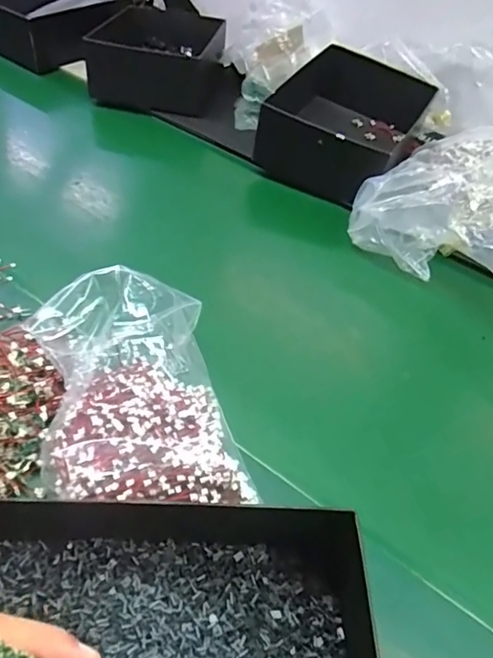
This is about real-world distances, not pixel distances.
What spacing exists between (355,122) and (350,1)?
0.421 metres

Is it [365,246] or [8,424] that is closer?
[8,424]

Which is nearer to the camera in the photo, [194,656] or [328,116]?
[194,656]

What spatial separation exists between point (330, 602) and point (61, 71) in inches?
37.96

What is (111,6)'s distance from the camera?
3.116 ft

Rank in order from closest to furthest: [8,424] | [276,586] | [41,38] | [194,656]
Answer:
[194,656] < [276,586] < [8,424] < [41,38]

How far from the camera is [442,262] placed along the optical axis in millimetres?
624

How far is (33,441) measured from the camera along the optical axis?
0.405 meters

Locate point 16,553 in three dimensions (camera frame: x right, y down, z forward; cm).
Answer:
(-14.5, 14.1, 32.8)

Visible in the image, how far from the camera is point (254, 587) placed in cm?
32.2

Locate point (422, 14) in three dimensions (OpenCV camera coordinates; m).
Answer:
(0.353, -0.632, 1.047)

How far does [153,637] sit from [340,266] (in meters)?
0.507

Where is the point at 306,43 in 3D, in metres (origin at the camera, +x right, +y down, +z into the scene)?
(0.100, -0.478, 0.872)

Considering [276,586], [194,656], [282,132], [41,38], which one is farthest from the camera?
[41,38]

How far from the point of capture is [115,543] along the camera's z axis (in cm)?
33.4

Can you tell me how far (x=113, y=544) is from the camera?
1.093 ft

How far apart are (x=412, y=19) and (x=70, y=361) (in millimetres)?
1038

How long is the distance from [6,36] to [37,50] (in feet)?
0.198

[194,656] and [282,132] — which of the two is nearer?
[194,656]

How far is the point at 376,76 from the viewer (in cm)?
84.5

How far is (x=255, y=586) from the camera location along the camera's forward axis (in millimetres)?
322

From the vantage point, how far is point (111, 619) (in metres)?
0.295

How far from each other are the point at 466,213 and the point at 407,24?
27.83 inches
